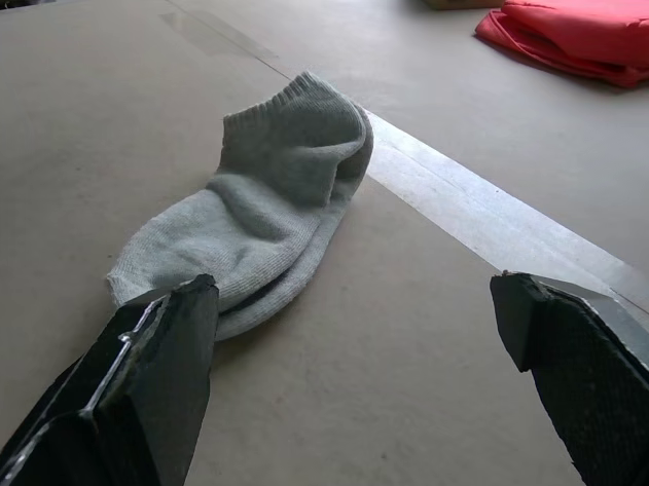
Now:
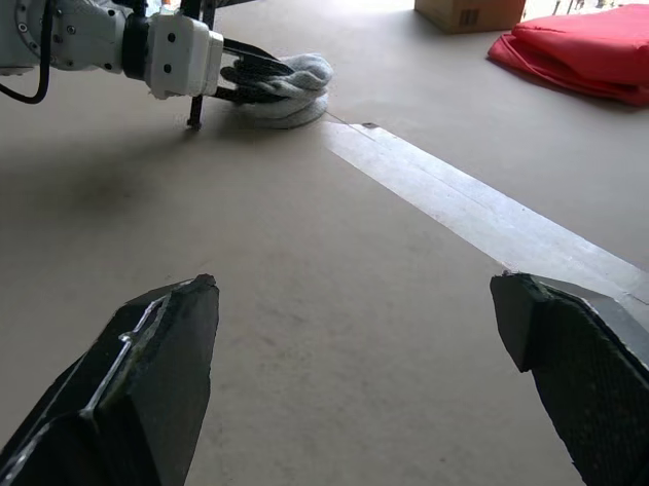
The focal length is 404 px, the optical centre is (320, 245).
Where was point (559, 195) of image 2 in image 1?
[535, 177]
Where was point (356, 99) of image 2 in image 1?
[332, 73]
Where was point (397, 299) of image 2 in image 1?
[354, 283]
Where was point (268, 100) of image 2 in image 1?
moved
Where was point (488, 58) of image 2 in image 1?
[475, 35]
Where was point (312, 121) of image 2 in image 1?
hidden
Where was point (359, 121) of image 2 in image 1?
hidden
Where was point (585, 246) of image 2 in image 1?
[559, 230]
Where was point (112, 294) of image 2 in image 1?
[51, 273]
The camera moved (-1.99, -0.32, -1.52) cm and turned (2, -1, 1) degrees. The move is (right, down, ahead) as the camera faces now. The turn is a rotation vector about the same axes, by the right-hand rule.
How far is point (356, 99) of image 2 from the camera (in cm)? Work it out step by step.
Same point in image 1: (332, 73)
Lens distortion: small
Corrected for the turn = (332, 73) rotated by (-2, 1, -1) degrees = (336, 89)
Disparity in x = 336 - 356 = -20 px
Pixels from centre = 336 - 320 = 16 px
Depth = (focal length * move right - pixels from centre * move ahead) / disparity = (404 * (-1.99) - 16 * (-1.52)) / (-20) = (-803.96 - (-24.32)) / (-20) = -779.64 / (-20) = 39.0 cm
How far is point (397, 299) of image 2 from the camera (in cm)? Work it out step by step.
Same point in image 1: (354, 283)
Lens distortion: small
Corrected for the turn = (354, 283) rotated by (-2, 1, -1) degrees = (362, 297)
Disparity in x = 362 - 397 = -35 px
Pixels from centre = 362 - 320 = 42 px
Depth = (focal length * move right - pixels from centre * move ahead) / disparity = (404 * (-1.99) - 42 * (-1.52)) / (-35) = (-803.96 - (-63.84)) / (-35) = -740.12 / (-35) = 21.1 cm
